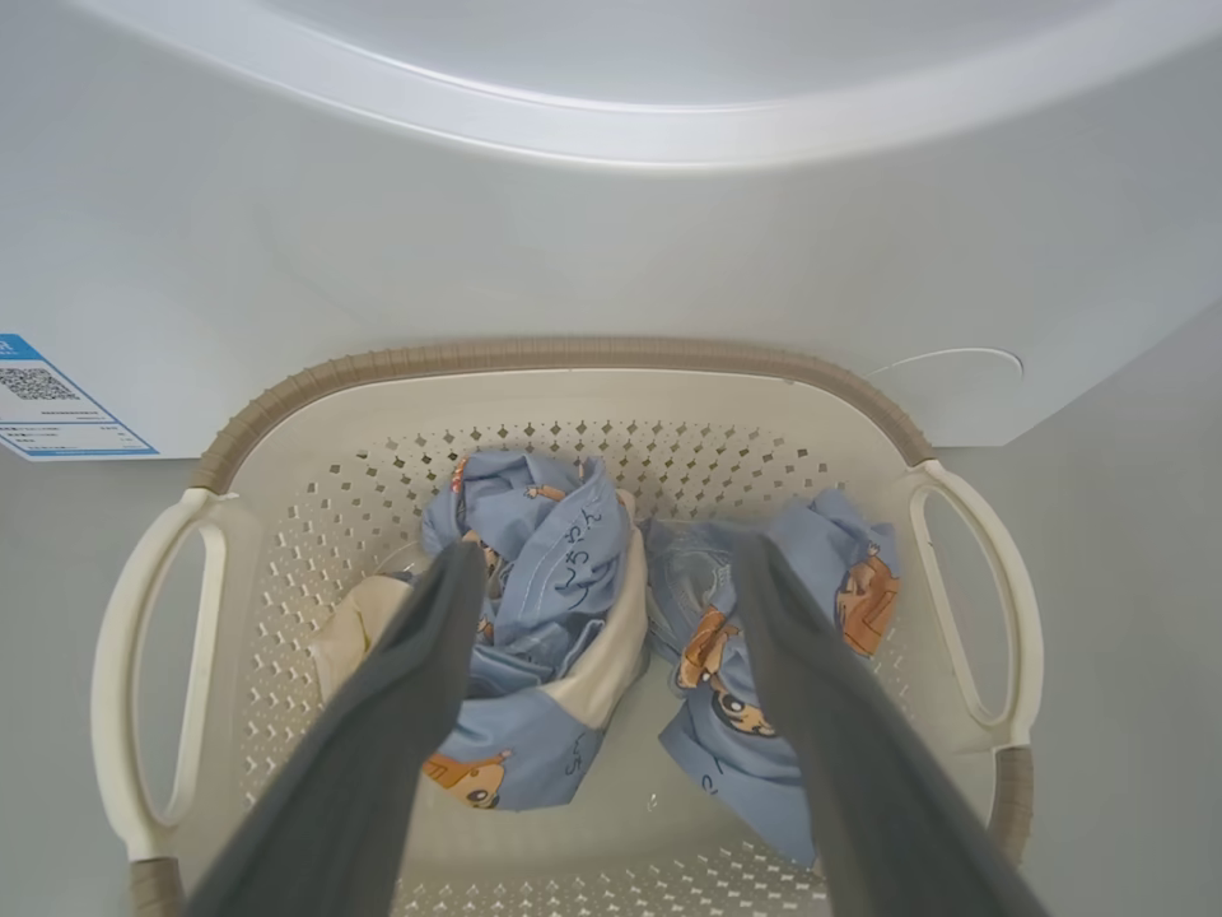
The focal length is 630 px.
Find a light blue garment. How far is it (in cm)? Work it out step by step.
Location: (544, 513)
Edges: (505, 807), (532, 455)
Apparent size = √((532 − 505)² + (807 − 455)²) = 353 px
Actual size ≈ 14.0 cm
Depth = focal length × actual size ÷ apparent size = 630 × 14.0 ÷ 353 = 25.0 cm
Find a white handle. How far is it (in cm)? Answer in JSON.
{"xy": [143, 825], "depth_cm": 16.8}
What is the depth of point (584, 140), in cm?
18.4
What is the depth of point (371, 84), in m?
0.164
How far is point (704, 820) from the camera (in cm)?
28.2
